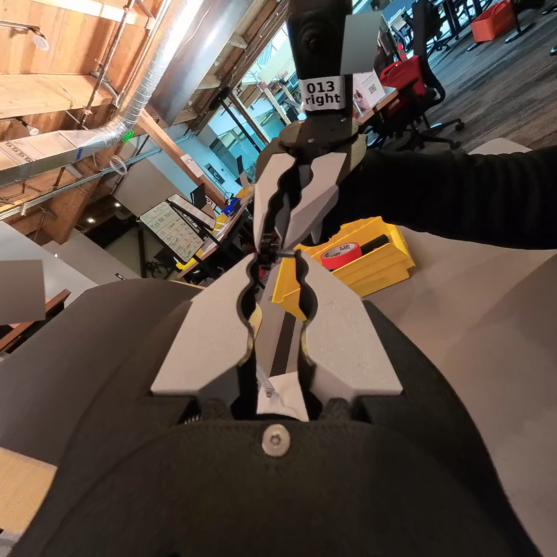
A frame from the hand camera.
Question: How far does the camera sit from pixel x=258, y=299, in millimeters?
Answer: 2428 millimeters

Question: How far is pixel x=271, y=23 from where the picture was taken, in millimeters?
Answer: 4984 millimeters

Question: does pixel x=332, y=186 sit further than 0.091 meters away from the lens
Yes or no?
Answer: Yes

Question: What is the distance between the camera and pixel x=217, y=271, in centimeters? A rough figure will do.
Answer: 291 centimeters

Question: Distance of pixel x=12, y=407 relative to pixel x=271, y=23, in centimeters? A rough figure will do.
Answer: 731 centimeters

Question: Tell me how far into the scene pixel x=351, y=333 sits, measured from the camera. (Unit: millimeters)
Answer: 80 millimeters

